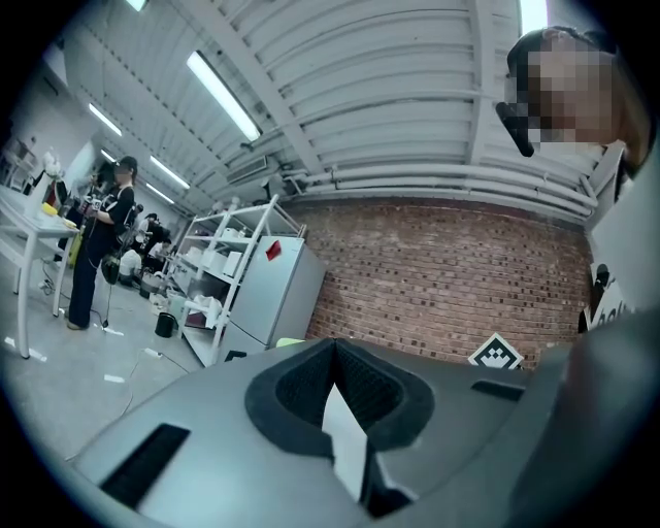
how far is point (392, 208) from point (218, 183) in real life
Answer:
Going straight from point (218, 183) to point (392, 208) covers 3.87 m.
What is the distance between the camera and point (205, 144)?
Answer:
By my estimate, point (205, 144) is 1.95 m from the camera.
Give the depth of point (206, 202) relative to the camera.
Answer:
From the lens, point (206, 202) is about 4.00 m away.
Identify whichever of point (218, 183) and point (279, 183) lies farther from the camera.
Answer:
When point (218, 183) and point (279, 183) are compared by camera distance, the farther is point (218, 183).
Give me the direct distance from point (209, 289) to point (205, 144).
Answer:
Measured in 3D, the distance from point (209, 289) to point (205, 144) is 2.59 m.
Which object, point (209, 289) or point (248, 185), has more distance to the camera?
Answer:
Between point (209, 289) and point (248, 185), the more distant from the lens is point (248, 185).
